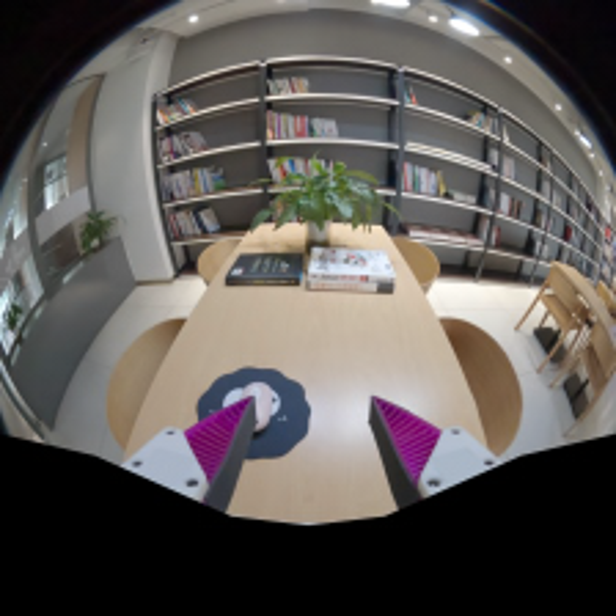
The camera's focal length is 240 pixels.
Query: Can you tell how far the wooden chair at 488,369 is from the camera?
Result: ~0.532 m.
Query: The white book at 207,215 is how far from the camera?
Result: ~2.118 m.
